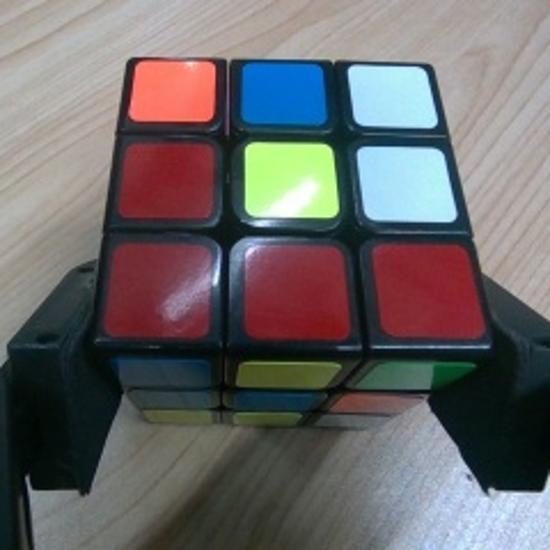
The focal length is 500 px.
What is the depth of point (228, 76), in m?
0.09
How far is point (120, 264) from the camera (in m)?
0.07
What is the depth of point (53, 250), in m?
0.14
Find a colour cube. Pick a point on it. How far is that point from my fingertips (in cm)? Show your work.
Where the fingertips would meet: at (267, 308), depth ≈ 11.4 cm
Colour cube: at (294, 305), depth ≈ 6.9 cm
Ahead = object depth - fingertip depth = 6.9 - 11.4 = -4.5 cm
Right of the fingertips ≈ 0.0 cm
Down from the fingertips ≈ -0.3 cm
Straight-line distance = √(ahead² + right² + down²) = √((-4.5)² + 0.0² + (-0.3)²) = 4.5 cm
